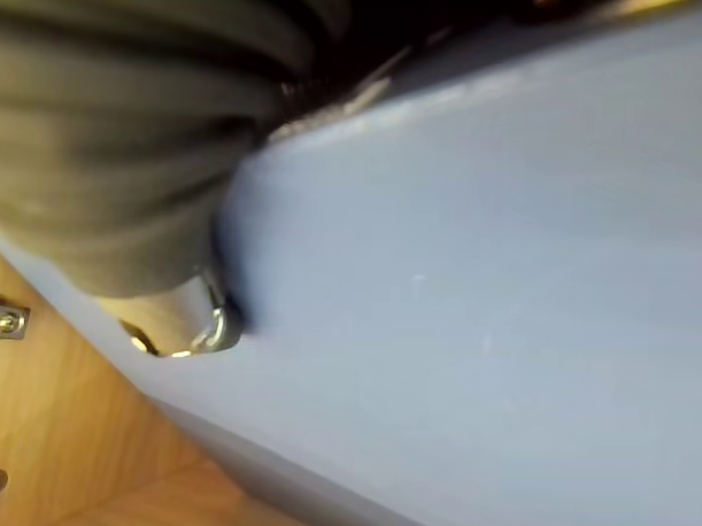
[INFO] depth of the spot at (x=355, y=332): 84 mm.
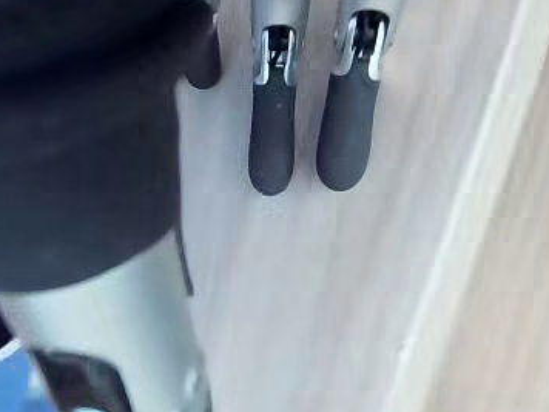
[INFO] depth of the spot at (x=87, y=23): 44 mm.
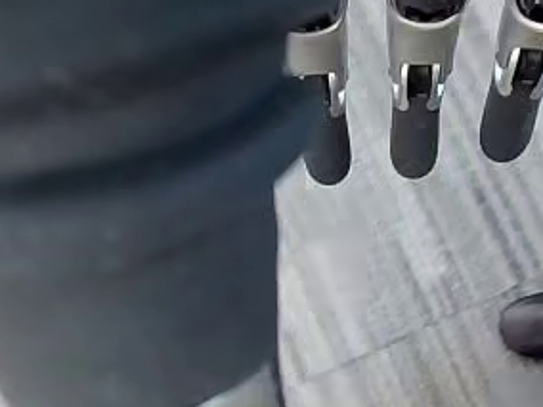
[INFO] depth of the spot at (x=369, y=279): 662 mm.
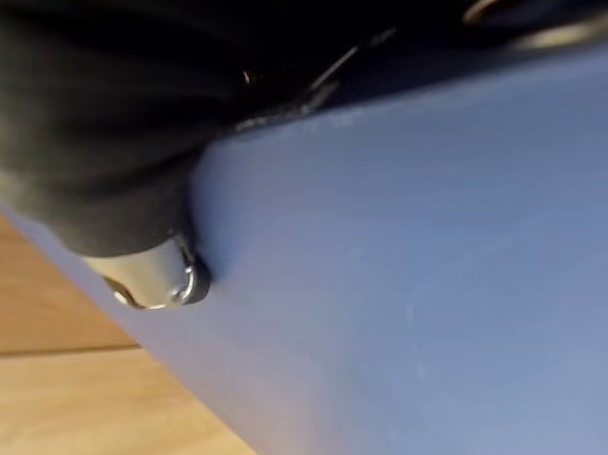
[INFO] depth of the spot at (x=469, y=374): 62 mm.
